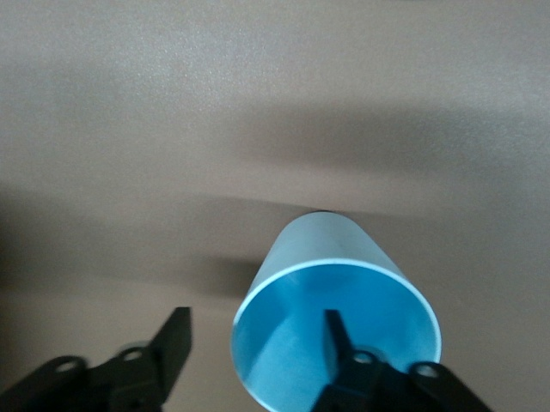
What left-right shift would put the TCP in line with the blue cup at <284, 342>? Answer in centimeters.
right by 1.4 cm

